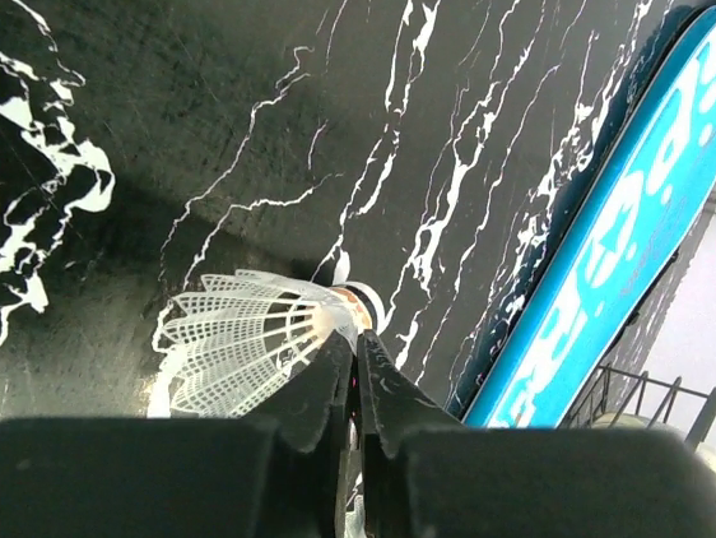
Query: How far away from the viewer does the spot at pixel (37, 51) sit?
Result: 10.6 centimetres.
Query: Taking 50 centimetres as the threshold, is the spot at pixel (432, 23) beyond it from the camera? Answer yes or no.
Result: No.
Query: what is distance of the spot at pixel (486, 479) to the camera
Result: 3.1 centimetres.
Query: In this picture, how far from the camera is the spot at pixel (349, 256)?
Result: 20.0 centimetres.
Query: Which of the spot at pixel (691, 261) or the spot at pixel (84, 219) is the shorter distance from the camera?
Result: The spot at pixel (84, 219).
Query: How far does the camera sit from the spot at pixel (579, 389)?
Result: 46.9 centimetres.
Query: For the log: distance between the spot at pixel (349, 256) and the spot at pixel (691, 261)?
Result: 76.0 centimetres.
